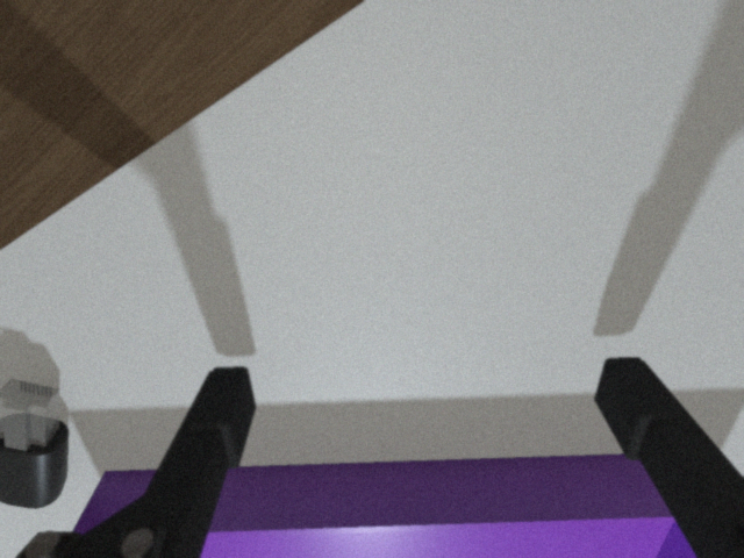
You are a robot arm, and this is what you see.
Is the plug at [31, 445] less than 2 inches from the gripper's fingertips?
no
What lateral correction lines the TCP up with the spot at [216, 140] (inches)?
1.7 left
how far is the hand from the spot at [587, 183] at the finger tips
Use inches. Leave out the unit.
2.3
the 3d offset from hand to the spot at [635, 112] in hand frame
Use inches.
1.5 right / 2.4 up / 0.4 forward
